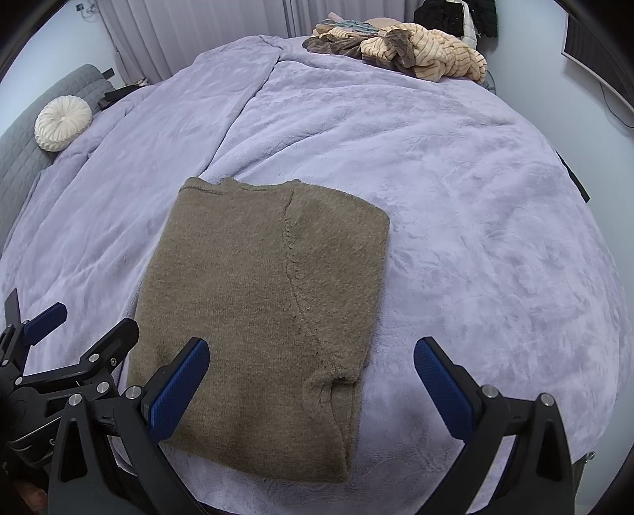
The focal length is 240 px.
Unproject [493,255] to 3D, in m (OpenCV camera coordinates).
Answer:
(0.200, -0.017, 0.213)

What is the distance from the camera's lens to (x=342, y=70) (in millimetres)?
479

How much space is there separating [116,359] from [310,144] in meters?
0.35

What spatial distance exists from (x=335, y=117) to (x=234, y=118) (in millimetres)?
213

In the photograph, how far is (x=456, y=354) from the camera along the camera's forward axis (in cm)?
17.0

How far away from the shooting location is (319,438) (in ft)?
0.43

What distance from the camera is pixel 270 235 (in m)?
0.21

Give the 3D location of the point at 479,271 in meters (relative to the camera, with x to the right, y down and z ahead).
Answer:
(0.173, 0.001, 0.206)

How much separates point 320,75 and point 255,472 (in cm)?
69.5

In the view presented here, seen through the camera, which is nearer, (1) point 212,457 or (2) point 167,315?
(1) point 212,457

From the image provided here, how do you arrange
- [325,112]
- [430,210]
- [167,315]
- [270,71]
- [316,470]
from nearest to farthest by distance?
[316,470] < [167,315] < [430,210] < [325,112] < [270,71]

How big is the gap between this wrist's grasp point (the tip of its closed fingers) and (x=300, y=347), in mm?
38

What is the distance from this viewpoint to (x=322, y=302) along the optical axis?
0.565 feet

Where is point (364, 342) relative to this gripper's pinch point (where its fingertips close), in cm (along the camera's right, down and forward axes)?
(3.5, 1.2, 3.0)

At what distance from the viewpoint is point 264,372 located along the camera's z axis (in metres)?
0.16

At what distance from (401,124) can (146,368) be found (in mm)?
466

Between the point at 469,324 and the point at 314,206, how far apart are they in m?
0.18

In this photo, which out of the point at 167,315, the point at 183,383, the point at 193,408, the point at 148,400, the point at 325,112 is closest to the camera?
the point at 148,400

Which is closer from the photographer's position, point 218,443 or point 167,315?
point 218,443

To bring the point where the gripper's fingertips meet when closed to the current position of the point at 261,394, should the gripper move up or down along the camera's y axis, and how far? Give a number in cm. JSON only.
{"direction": "down", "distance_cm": 5.0}

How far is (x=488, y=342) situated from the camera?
0.17 m

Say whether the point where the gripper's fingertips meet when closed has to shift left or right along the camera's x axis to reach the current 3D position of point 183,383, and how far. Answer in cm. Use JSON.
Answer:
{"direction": "left", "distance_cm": 5.2}

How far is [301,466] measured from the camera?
0.12 metres

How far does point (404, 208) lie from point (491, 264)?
0.389ft

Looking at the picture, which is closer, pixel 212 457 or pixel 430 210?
pixel 212 457

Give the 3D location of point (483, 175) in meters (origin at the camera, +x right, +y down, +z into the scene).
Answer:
(0.252, -0.140, 0.271)

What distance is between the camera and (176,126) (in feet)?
1.37
